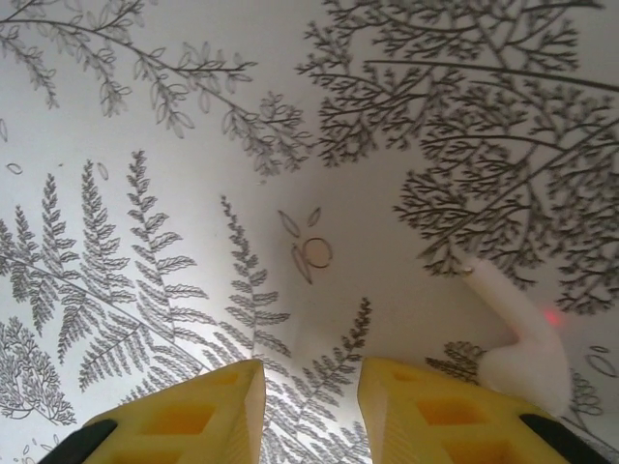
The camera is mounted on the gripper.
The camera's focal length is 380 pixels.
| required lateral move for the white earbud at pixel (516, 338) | right |
